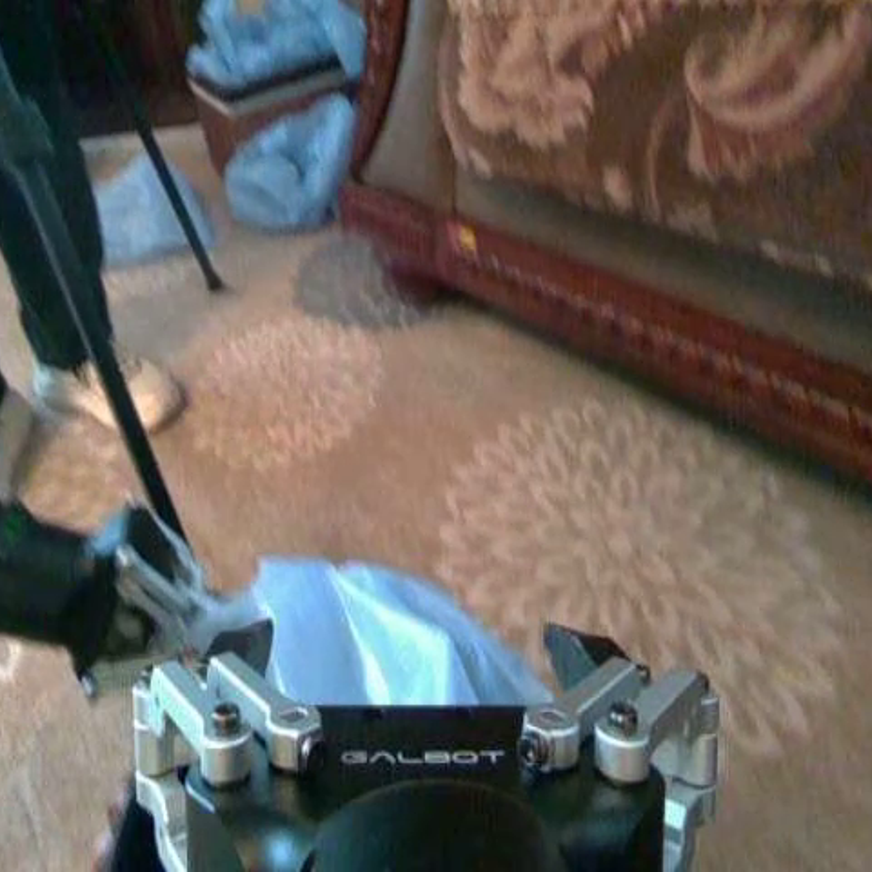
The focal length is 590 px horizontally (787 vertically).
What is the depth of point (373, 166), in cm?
103.8
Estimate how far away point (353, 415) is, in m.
0.936
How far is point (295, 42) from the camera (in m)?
1.511
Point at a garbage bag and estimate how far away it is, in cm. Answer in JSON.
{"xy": [284, 177], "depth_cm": 133.8}
